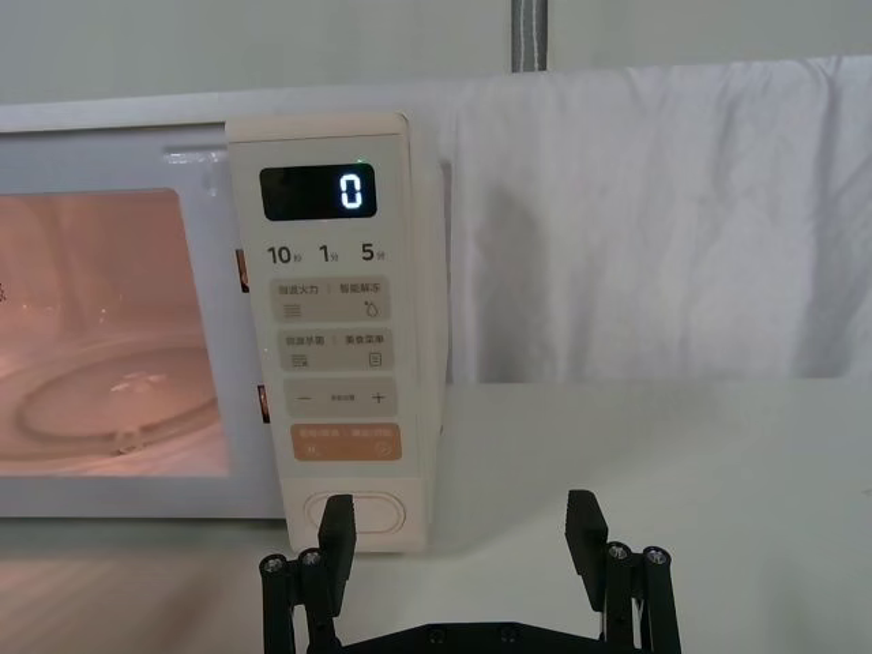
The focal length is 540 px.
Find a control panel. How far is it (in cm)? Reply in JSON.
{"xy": [342, 329], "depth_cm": 26.7}
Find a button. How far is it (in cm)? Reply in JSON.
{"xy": [365, 515], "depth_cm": 30.6}
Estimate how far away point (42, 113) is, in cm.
60.2
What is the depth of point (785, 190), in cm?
55.6
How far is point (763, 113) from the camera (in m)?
0.534
